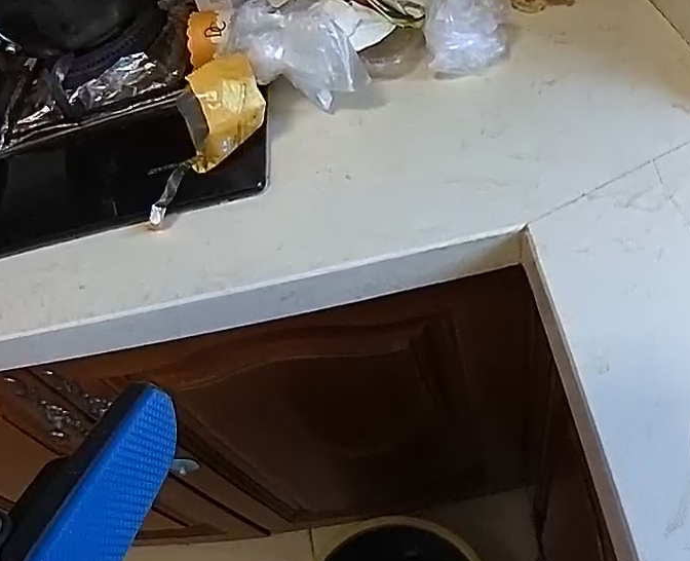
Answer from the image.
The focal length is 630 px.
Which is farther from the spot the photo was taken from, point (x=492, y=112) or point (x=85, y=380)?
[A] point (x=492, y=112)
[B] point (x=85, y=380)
[B] point (x=85, y=380)
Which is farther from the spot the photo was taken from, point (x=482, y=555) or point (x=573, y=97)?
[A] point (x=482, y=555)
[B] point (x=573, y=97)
[A] point (x=482, y=555)
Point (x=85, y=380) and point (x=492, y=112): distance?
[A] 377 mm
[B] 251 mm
[A] 377 mm
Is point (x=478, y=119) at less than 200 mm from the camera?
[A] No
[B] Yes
[A] No
